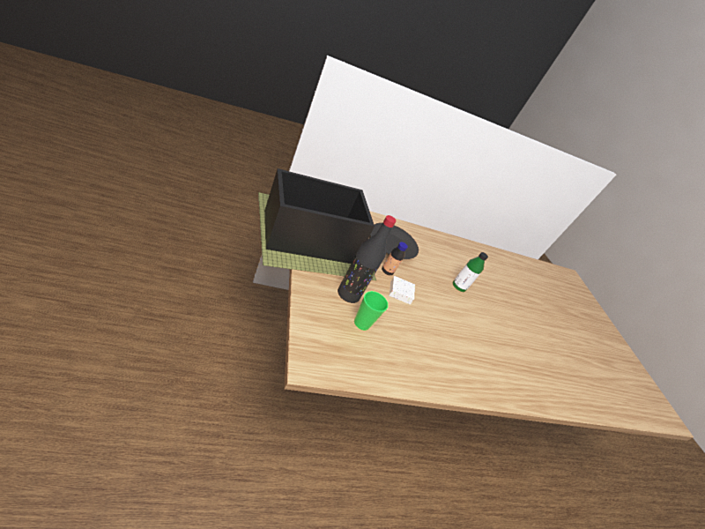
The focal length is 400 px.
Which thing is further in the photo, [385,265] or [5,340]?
[5,340]

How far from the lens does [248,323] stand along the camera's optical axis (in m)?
1.997

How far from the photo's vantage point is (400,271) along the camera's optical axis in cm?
142.6

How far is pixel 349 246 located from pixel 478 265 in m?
0.473

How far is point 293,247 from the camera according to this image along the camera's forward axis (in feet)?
4.095

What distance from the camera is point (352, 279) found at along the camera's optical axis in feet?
3.792

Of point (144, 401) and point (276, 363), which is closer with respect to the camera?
point (144, 401)

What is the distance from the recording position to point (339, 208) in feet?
4.619

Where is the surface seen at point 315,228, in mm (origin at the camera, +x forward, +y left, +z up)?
(1212, 111, 108)

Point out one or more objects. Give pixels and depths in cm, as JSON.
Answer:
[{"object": "bottle", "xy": [470, 272], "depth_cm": 142.4}, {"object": "cup", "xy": [367, 313], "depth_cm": 109.4}]

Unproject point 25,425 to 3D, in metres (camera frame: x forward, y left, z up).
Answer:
(1.349, 1.104, -0.542)

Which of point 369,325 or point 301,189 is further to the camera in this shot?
point 301,189

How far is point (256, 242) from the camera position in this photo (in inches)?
96.31

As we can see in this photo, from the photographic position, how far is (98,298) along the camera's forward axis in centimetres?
178.1

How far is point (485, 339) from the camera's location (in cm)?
133.0

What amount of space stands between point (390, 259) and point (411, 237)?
0.271m

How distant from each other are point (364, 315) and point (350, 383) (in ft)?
0.637

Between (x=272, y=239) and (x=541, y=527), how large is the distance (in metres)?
1.776
